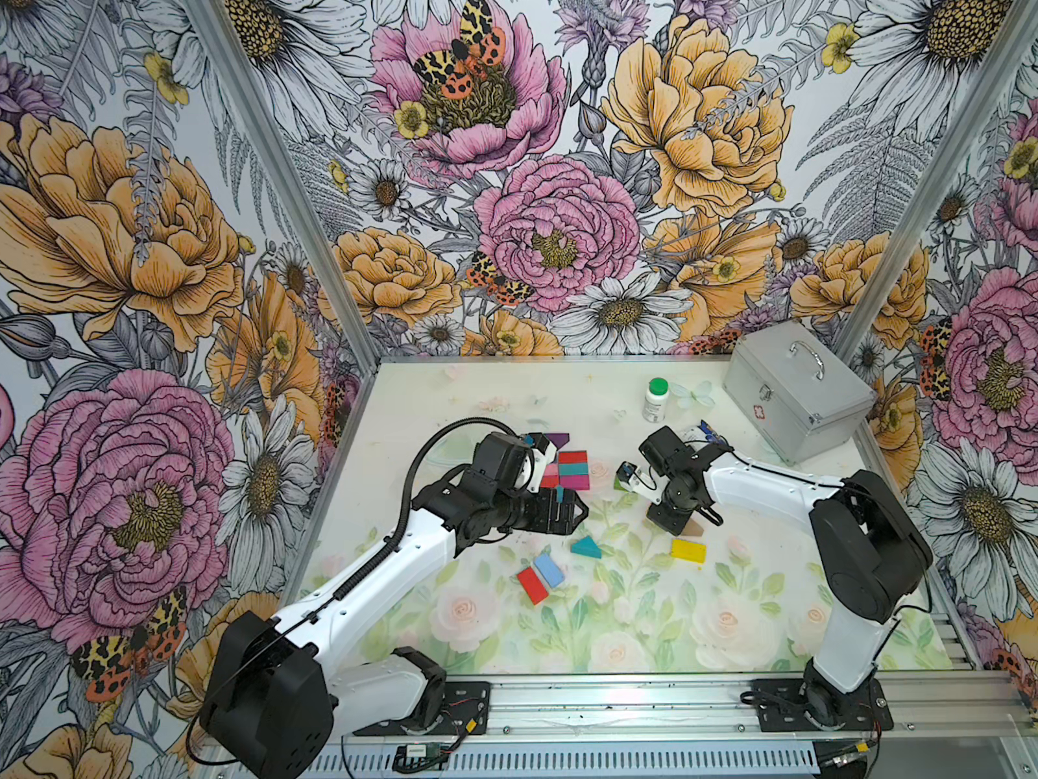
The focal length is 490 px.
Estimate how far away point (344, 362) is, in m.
1.157
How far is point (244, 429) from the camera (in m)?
0.816
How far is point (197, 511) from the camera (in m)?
0.717
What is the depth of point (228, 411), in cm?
77.9
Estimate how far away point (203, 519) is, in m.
0.730
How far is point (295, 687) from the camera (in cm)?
39.0
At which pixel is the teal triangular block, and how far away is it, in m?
(586, 546), 0.911 m
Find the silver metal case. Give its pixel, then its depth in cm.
(774, 376), 99.5 cm
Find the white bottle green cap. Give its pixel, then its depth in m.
(653, 408), 1.078 m
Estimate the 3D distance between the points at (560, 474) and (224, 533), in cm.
56.7
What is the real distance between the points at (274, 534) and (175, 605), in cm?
21.8
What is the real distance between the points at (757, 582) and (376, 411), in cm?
89.4
